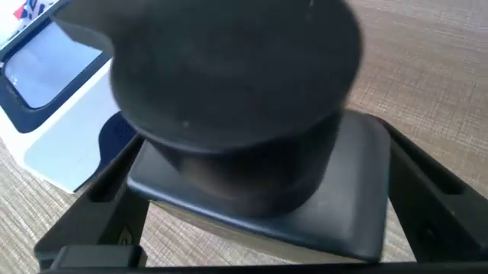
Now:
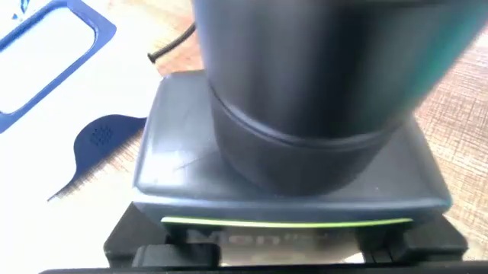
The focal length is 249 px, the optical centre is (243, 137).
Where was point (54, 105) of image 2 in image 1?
[82, 98]
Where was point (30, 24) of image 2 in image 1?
[46, 21]
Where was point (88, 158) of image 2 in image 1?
[111, 150]
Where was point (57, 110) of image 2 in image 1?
[85, 103]
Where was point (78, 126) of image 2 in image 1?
[102, 119]
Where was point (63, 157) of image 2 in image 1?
[89, 148]
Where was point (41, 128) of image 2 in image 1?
[70, 121]
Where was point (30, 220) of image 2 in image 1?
[58, 210]
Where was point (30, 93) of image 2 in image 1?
[56, 88]
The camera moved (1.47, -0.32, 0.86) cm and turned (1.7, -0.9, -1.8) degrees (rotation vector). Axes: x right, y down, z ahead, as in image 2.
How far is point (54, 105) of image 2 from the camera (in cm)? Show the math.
Match in image 1: (82, 98)
Lens distortion: small
Without the rotation = (82, 98) rotated by (-1.7, 0.9, 1.8) degrees = (89, 101)
Shift in x = 89 - 54 = 35 px
Pixels from centre = 89 - 243 = -154 px
Depth = (focal length × move right - pixels from centre × move ahead) / shift = (249 × 1.47 - (-154) × 0.86) / 35 = (366.03 - (-132.44)) / 35 = 498.47 / 35 = 14.2 cm
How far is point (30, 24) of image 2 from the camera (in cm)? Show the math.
Match in image 1: (46, 21)
Lens distortion: small
Without the rotation = (46, 21) rotated by (-1.7, 0.9, 1.8) degrees = (58, 25)
Shift in x = 58 - 30 = 28 px
Pixels from centre = 58 - 243 = -185 px
Depth = (focal length × move right - pixels from centre × move ahead) / shift = (249 × 1.47 - (-185) × 0.86) / 28 = (366.03 - (-159.1)) / 28 = 525.13 / 28 = 18.8 cm
